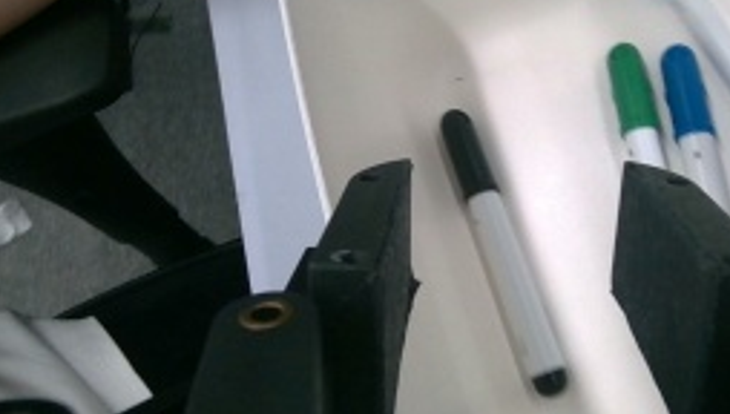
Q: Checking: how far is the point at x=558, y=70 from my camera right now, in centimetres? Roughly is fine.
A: 29 centimetres
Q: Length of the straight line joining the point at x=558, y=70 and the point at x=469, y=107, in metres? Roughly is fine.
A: 0.05 metres
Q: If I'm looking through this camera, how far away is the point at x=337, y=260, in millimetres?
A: 77 millimetres
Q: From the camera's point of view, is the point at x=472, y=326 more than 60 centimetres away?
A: no
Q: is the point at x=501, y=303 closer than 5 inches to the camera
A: no
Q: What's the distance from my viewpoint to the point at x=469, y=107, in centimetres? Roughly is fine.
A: 30 centimetres
